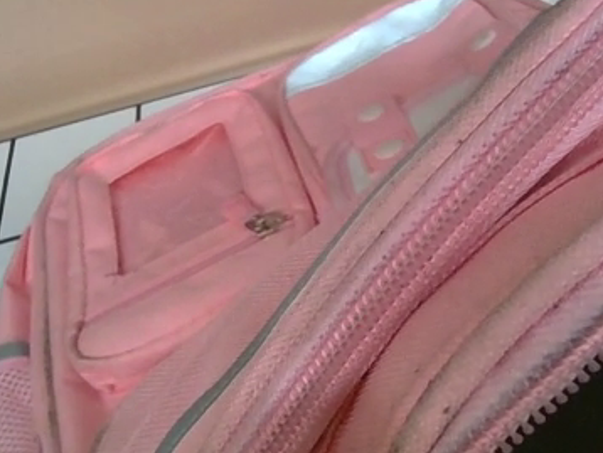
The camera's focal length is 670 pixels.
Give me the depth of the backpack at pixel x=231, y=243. ~29.5 centimetres
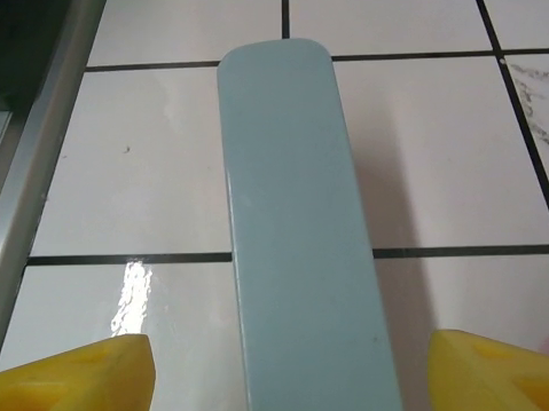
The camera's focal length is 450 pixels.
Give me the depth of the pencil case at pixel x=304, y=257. ~10.1 centimetres
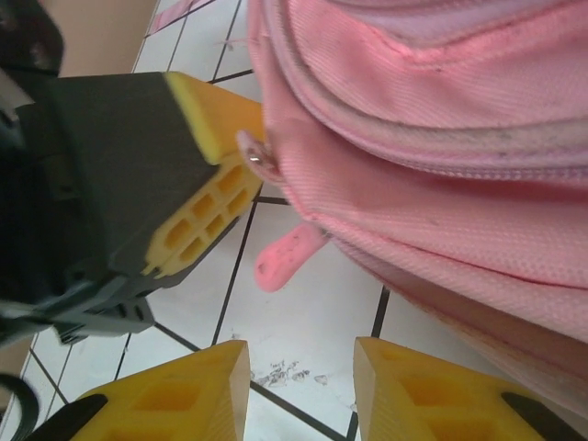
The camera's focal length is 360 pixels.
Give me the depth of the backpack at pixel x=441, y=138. ~7.0 centimetres
